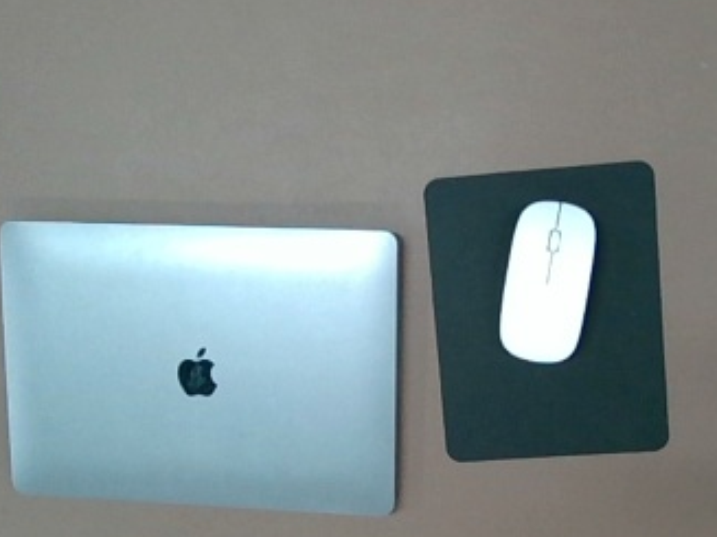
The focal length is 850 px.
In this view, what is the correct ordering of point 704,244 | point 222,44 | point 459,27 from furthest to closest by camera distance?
point 222,44, point 459,27, point 704,244

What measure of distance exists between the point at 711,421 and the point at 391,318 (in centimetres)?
24.4

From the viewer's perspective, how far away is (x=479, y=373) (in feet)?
2.018

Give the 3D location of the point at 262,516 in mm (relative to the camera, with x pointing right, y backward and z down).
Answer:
(-73, -659, 191)

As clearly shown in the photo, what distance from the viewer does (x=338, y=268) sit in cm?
62.8

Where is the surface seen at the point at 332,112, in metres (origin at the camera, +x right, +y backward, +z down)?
(-0.016, -0.636, -0.110)

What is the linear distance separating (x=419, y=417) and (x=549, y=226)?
170 millimetres

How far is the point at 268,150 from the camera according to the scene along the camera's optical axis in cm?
64.8

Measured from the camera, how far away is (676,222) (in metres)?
0.578

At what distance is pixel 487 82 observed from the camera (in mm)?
608

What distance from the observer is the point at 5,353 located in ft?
2.291

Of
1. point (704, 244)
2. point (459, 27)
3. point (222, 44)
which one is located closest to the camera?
point (704, 244)

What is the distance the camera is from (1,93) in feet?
2.285

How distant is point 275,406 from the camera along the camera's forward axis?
644 mm

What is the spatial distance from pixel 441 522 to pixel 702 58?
0.384 meters

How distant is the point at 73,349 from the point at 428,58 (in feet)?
1.128

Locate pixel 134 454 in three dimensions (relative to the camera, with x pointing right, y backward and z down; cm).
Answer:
(-16.9, -67.4, 14.4)

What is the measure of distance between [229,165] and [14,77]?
6.88 inches

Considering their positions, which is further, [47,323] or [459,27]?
[47,323]

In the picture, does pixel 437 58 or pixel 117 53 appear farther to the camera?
pixel 117 53

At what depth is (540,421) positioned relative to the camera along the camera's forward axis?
1.985ft

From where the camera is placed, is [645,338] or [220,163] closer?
[645,338]

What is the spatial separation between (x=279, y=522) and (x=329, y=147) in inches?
11.23
